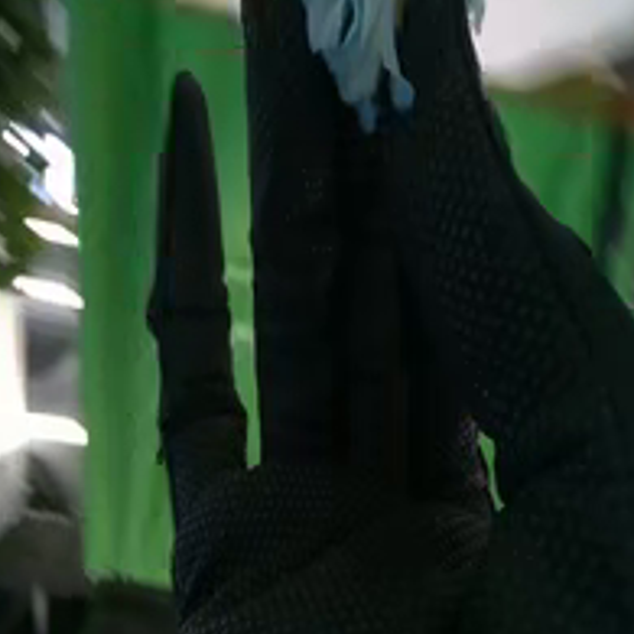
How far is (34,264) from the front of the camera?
8.337 feet

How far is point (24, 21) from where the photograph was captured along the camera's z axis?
2226mm

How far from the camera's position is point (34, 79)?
227.9 centimetres

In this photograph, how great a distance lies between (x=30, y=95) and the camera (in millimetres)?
2290

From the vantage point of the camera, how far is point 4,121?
2299 millimetres

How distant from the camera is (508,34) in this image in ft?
0.73

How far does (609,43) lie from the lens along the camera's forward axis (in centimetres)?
19.7

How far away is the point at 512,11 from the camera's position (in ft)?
0.65
